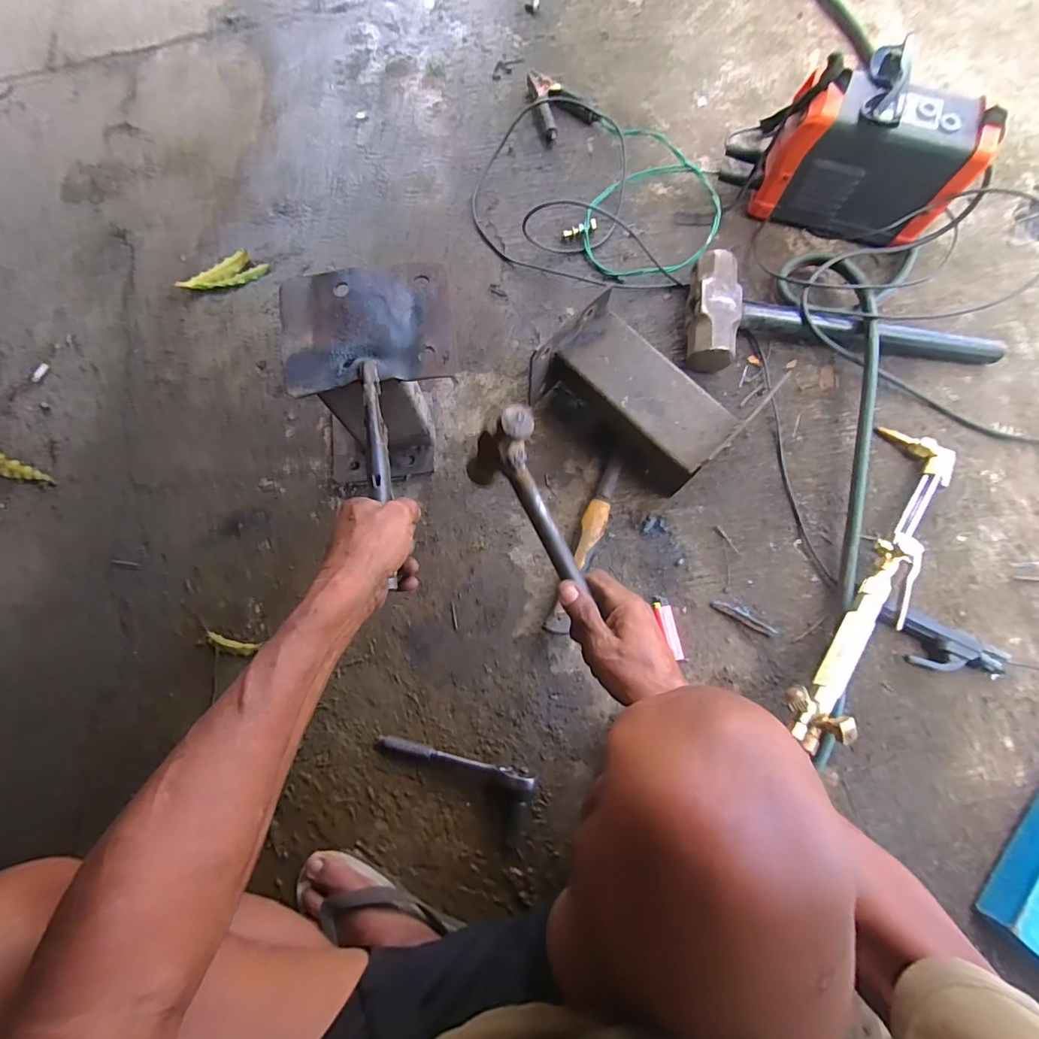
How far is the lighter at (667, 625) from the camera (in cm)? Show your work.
Endpoints: (658, 597), (679, 662)
Real size ~ 8.6 cm
Apparent size = sqrt((679 - 658)**2 + (662 - 597)**2) = 68 px
Focal length ~ 480 px
Depth = focal length * real size / apparent size = 480 * 8.6 / 68 = 60.7 cm
